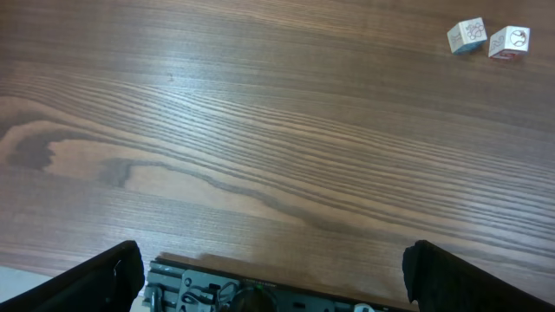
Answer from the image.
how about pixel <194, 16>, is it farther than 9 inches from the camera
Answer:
yes
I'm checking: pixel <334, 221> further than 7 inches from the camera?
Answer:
yes
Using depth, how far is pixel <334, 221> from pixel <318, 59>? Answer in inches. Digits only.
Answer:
8.9
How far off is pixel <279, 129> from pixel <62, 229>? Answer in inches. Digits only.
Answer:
13.4
